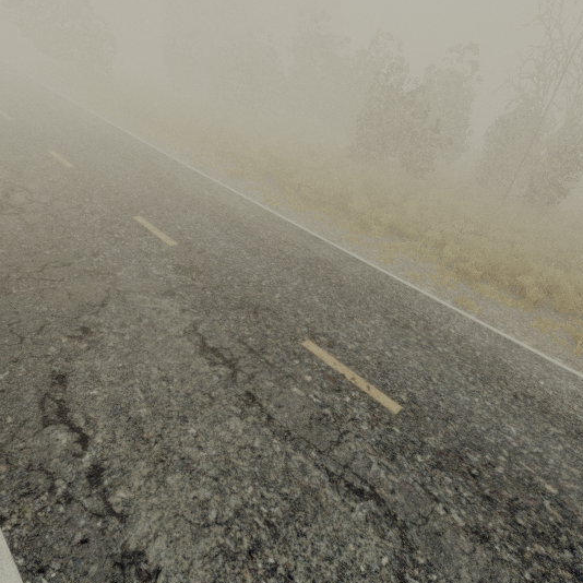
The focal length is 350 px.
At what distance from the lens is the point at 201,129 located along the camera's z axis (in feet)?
54.6

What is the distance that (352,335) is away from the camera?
553 cm

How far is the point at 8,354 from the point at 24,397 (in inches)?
29.9

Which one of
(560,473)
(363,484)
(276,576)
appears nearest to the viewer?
(276,576)

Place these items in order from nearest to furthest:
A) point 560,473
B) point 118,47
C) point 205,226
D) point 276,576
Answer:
point 276,576
point 560,473
point 205,226
point 118,47

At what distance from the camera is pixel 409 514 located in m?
3.29

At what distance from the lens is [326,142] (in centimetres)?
2167

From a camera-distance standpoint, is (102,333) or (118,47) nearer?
(102,333)

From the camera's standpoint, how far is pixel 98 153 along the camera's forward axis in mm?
11139

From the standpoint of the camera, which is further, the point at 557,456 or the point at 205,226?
the point at 205,226

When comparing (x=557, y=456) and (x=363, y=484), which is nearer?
(x=363, y=484)

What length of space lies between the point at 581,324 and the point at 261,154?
1294 centimetres

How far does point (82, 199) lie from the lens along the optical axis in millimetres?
8052

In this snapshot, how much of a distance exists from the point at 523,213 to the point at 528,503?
54.2 feet

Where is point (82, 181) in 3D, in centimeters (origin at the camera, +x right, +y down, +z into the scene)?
(-506, -268, 890)

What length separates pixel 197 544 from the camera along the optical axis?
2.91m

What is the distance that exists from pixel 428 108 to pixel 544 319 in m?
13.2

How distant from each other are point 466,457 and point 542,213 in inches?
703

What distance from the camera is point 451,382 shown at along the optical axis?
4.99 m

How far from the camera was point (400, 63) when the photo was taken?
76.1 ft

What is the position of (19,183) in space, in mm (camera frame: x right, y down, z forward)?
(-5974, -2373, 8154)

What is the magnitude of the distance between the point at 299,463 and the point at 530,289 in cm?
802
